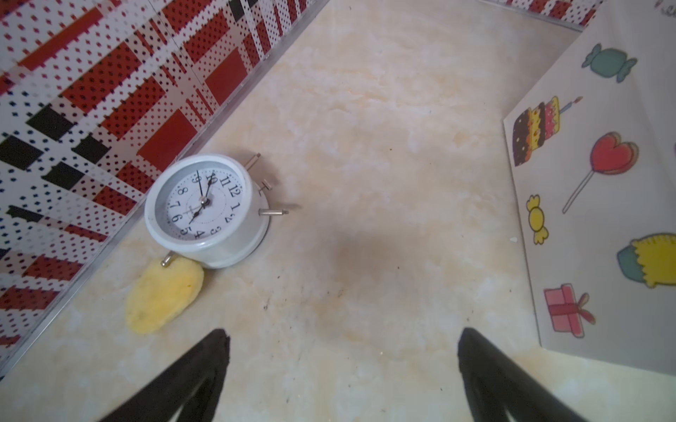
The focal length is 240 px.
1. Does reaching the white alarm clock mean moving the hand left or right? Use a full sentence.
To line up with the white alarm clock, the gripper must shift left.
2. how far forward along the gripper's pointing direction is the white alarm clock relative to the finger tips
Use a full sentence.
The forward distance from the fingertips along the gripper's pointing direction to the white alarm clock is 111 millimetres.
